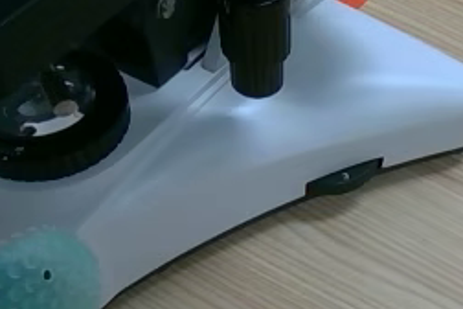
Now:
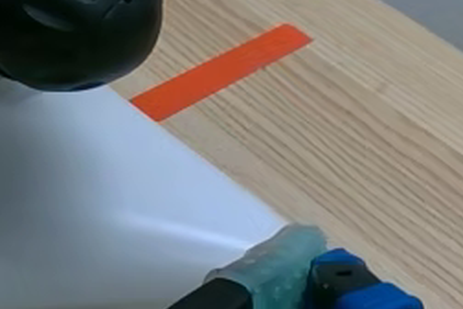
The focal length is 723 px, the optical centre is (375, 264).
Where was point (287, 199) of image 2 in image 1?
hidden
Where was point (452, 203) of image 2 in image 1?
out of view
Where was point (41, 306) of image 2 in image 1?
[354, 138]
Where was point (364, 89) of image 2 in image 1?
out of view
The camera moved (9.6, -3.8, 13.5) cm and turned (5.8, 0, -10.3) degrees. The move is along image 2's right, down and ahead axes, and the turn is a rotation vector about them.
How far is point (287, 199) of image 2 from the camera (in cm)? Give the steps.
In image 1: hidden, so can't triangulate
Depth ≈ 31.3 cm
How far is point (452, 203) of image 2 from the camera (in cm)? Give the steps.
In image 1: out of view, so can't triangulate
Depth ≈ 33.2 cm
